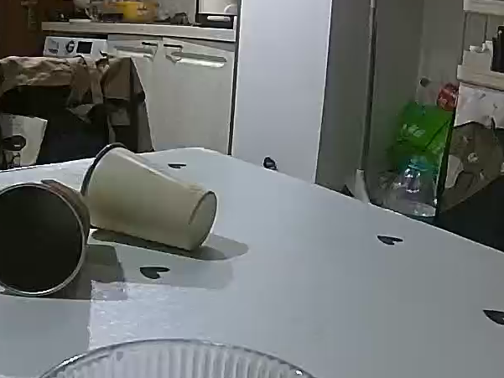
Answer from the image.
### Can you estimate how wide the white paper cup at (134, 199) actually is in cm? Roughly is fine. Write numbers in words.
Six centimetres

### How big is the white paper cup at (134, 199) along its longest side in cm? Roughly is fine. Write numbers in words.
Twelve centimetres

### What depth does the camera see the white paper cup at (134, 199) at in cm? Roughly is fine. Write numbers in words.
Fifty-three centimetres

